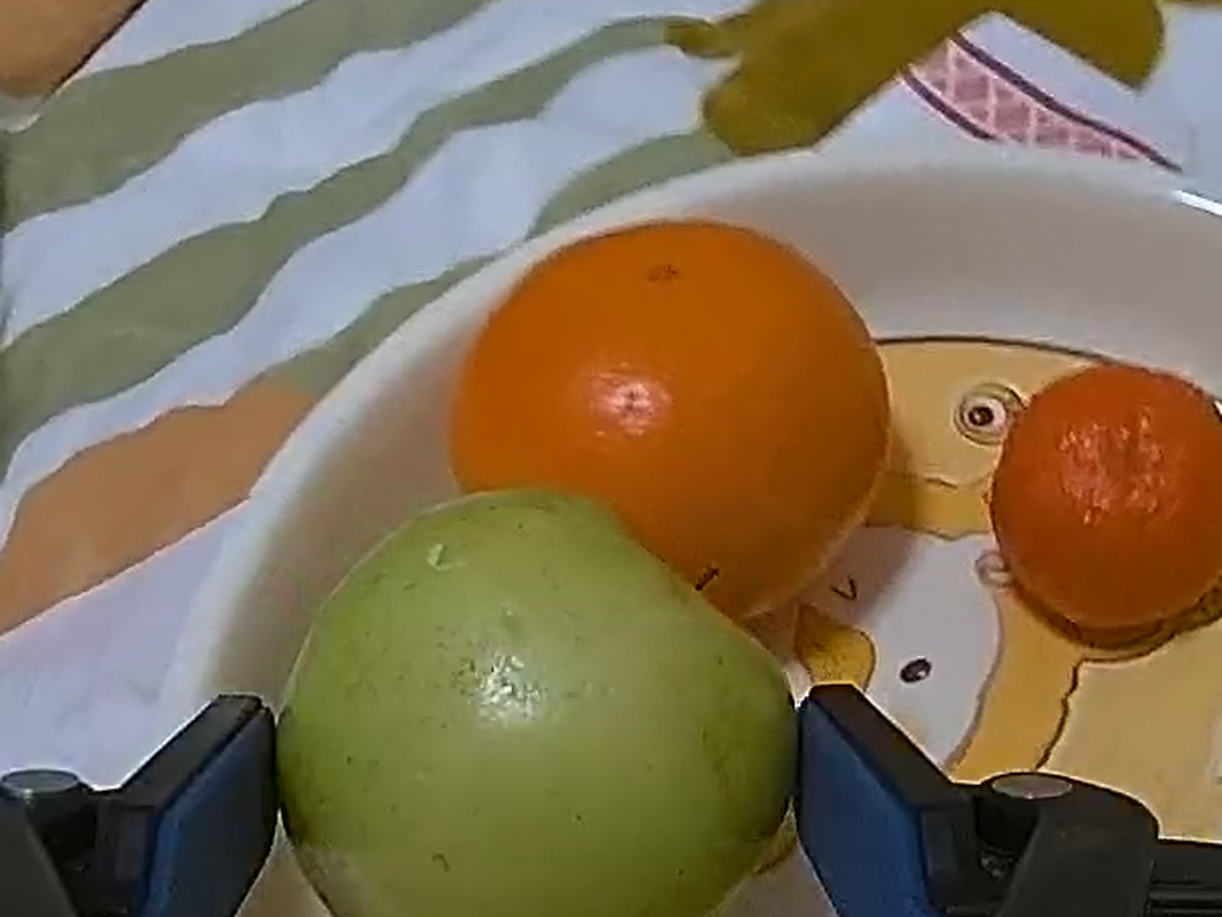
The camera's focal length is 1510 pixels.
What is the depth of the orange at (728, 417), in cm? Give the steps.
Physical size ≈ 5.6 cm
Edges: (496, 305), (878, 489)
Apparent size = √((878 − 496)² + (489 − 305)²) = 424 px
Distance = focal length × physical size ÷ apparent size = 1510 × 5.6 ÷ 424 = 19.9 cm
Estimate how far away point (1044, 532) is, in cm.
19.1
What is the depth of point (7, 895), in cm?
8.9
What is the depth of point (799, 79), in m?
0.47
